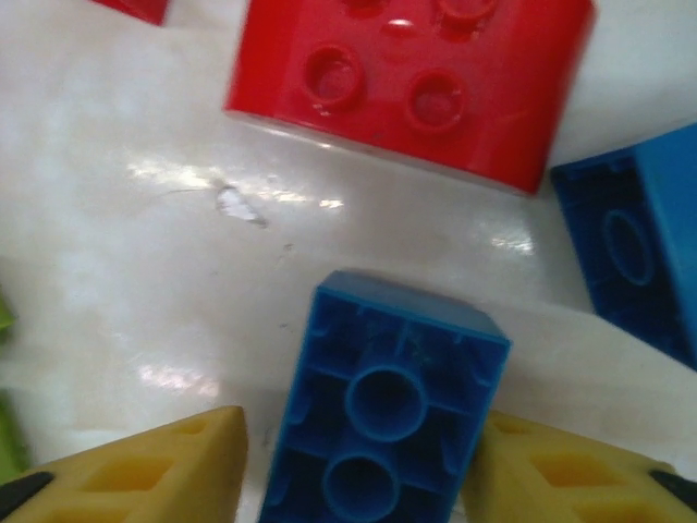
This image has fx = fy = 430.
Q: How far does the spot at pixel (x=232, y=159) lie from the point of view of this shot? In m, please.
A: 0.090
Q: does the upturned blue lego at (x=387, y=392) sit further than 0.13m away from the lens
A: No.
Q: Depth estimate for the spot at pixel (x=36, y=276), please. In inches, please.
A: 3.9
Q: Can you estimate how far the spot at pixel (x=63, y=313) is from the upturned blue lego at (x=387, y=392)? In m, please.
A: 0.078
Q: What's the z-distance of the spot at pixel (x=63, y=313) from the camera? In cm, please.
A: 10.0
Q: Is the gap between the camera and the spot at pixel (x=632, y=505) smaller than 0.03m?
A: No.
